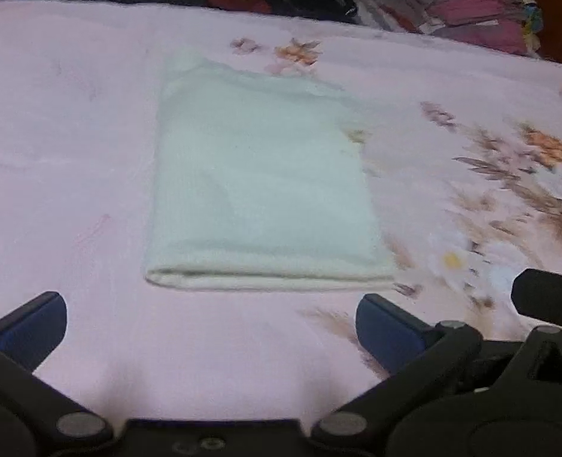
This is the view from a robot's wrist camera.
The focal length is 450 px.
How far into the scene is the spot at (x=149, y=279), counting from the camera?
0.296 metres
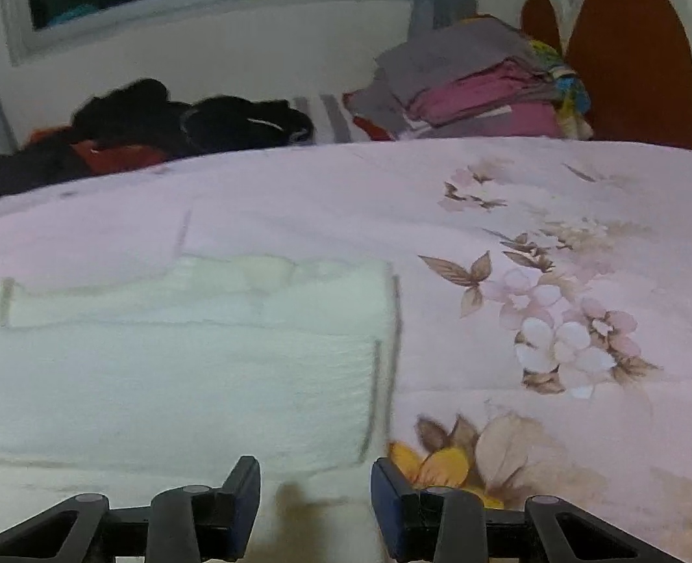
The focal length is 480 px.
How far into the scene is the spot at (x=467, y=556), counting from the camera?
0.067 metres
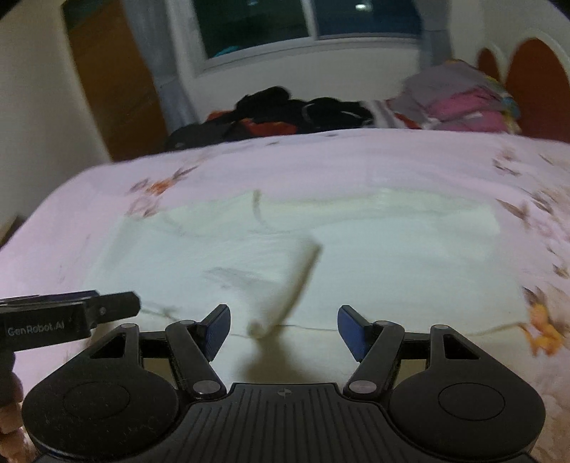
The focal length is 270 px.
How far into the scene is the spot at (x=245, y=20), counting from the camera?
1.343 metres
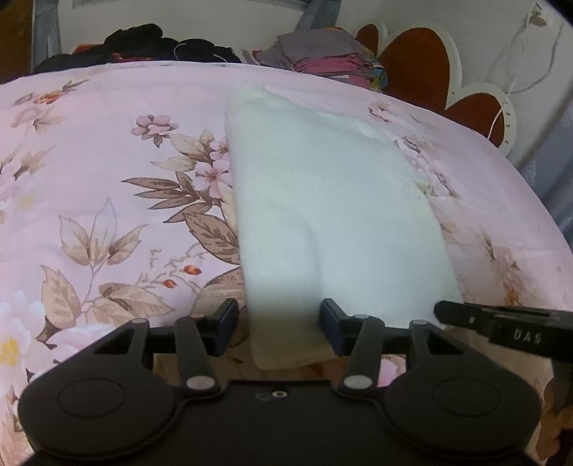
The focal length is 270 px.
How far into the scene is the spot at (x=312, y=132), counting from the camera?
0.235 metres
